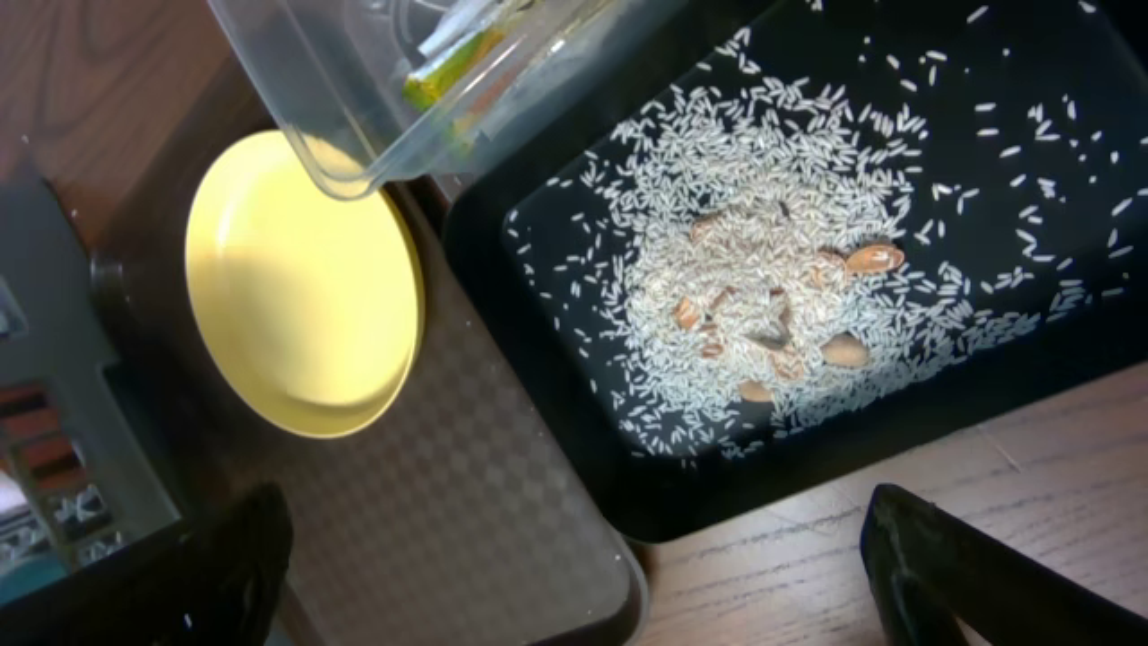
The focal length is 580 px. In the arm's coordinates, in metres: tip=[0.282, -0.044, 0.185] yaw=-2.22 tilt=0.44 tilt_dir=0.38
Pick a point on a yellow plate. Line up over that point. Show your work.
Yellow plate: pixel (305, 279)
Going straight down, the gripper lands at: (727, 318)
Error right in the image ≈ -0.258 m
Error up in the image ≈ 0.003 m
Image right, in the arm's axes = (cos(yaw), sin(yaw)) = (cos(-2.22), sin(-2.22)) = (-0.605, -0.797)
Image up, in the arm's axes = (-sin(yaw), cos(yaw)) = (0.797, -0.605)
Move = error right × image right + error up × image up = -0.258 × (-0.605, -0.797) + 0.003 × (0.797, -0.605) = (0.158, 0.204) m
Target = tip + move = (0.282, -0.044) + (0.158, 0.204) = (0.440, 0.160) m
Length of the move = √(0.158² + 0.204²) = 0.258 m
Lined up before moving (within 0.02 m)? 0.258 ≥ 0.02, so no
